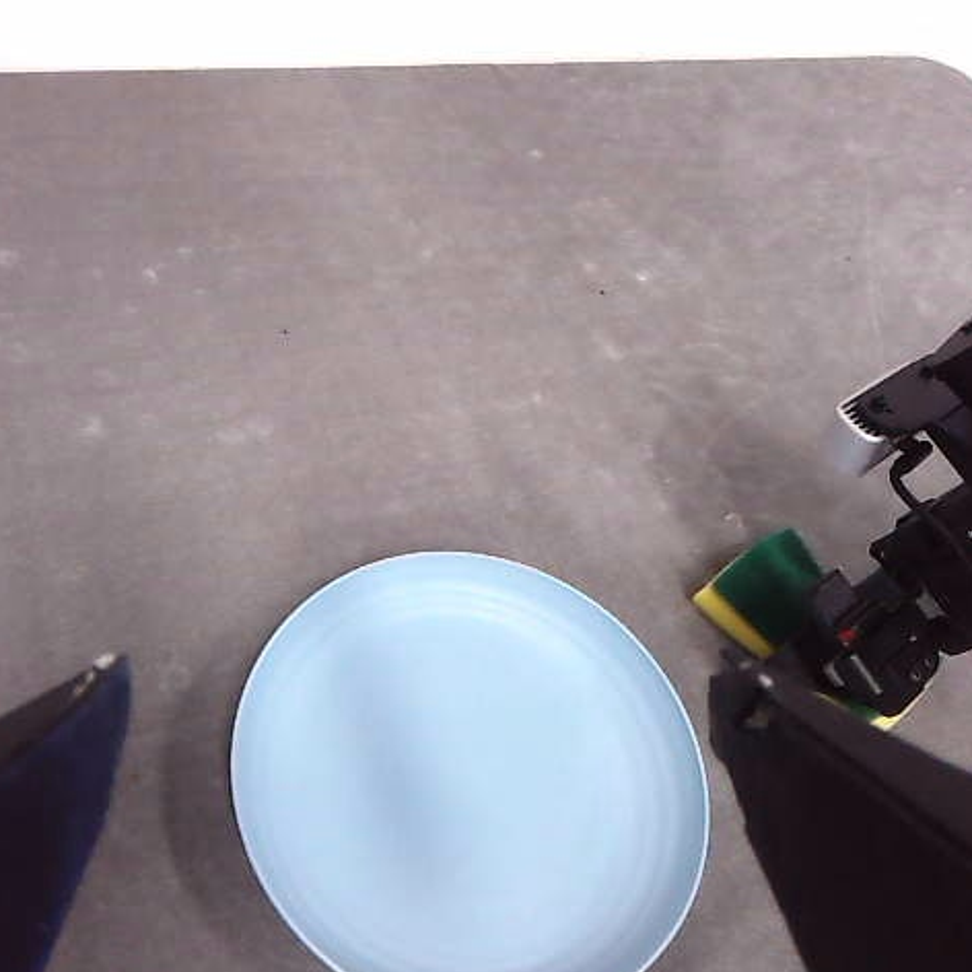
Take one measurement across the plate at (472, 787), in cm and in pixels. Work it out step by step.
Actual size: about 20.3 cm
Edges: (231, 770), (703, 770)
Apparent size = 703 - 231 = 472 px
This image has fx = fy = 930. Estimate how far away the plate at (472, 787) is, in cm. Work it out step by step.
Depth = focal length * actual size / apparent size = 930 * 20.3 / 472 = 40.0 cm
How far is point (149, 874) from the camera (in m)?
0.362
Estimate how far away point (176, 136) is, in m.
0.665
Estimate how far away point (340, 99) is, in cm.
73.8
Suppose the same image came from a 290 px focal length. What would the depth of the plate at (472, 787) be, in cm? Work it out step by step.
Depth = focal length * actual size / apparent size = 290 * 20.3 / 472 = 12.5 cm
